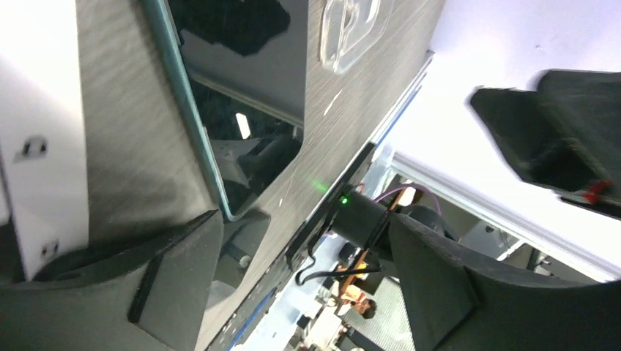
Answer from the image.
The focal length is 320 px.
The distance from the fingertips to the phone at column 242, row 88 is 6.4 cm.
